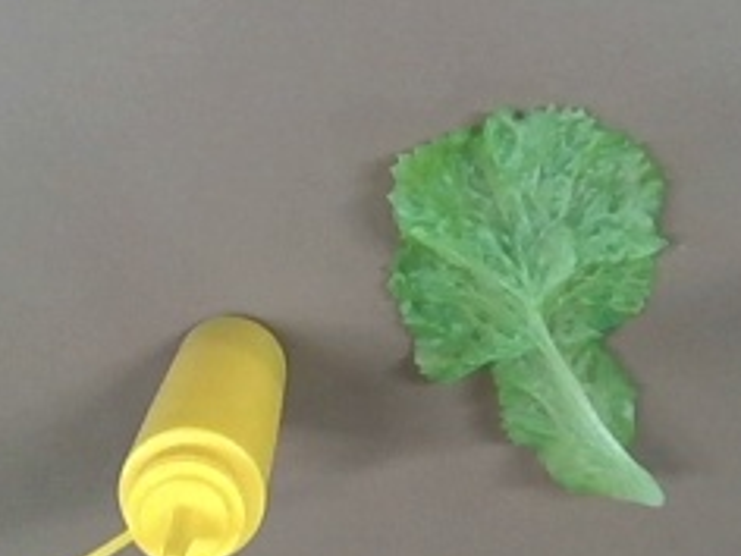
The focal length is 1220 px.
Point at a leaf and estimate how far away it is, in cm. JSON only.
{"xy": [522, 212], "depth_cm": 49.0}
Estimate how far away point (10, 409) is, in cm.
53.5
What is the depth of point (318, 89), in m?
0.498
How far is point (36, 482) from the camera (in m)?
0.543
